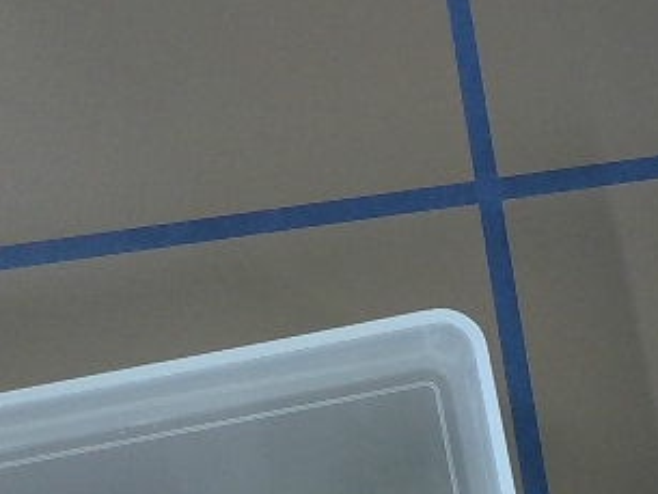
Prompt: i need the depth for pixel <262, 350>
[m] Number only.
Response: 0.316

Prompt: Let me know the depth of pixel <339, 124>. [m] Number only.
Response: 0.433

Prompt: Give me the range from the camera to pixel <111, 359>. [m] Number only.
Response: 0.424

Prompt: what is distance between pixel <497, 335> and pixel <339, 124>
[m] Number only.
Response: 0.113

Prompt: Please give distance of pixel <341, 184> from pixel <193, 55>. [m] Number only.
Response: 0.087

